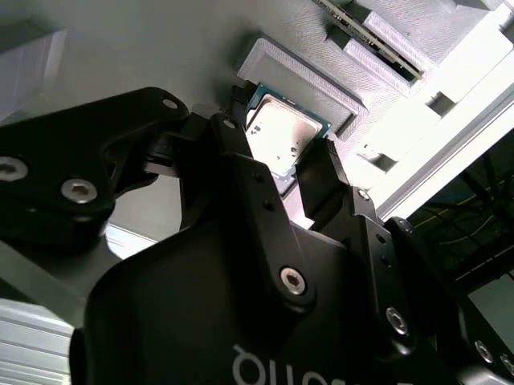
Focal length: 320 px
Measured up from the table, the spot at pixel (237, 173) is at 7 centimeters.
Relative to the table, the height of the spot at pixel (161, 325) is 11 centimeters.
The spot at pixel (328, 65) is 0 centimeters above the table.
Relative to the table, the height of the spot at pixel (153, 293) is 11 centimeters.
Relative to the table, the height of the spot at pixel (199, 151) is 5 centimeters.
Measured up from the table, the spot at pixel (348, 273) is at 9 centimeters.
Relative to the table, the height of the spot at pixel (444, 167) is 0 centimeters.
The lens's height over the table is 14 centimeters.
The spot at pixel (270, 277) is 10 centimeters above the table.
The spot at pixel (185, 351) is 12 centimeters above the table.
